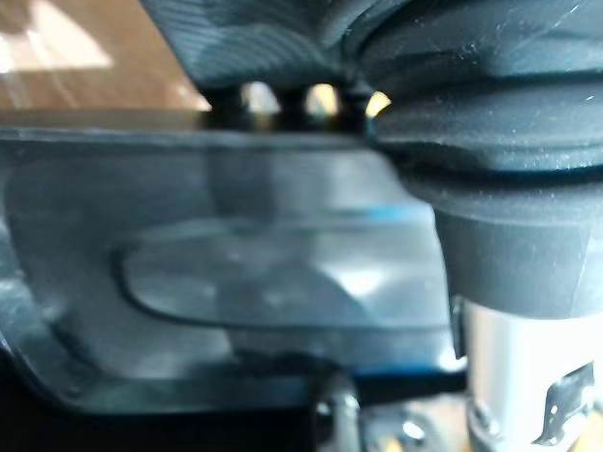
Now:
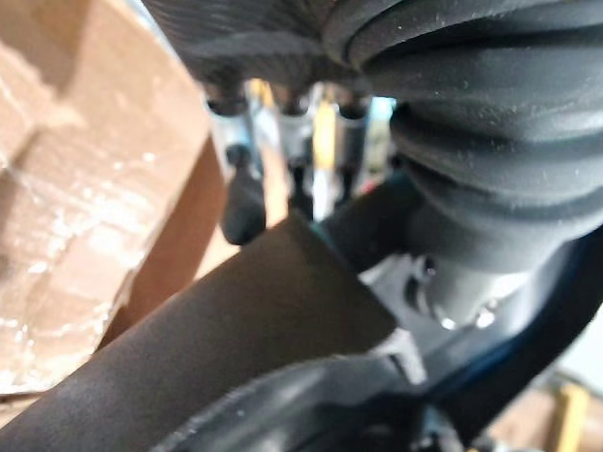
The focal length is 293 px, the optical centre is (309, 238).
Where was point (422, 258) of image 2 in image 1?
moved
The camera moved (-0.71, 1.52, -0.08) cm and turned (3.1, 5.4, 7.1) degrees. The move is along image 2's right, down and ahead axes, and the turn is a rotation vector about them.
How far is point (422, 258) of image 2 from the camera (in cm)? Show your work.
In image 1: it moved, so can't triangulate
Depth ≈ 9.7 cm
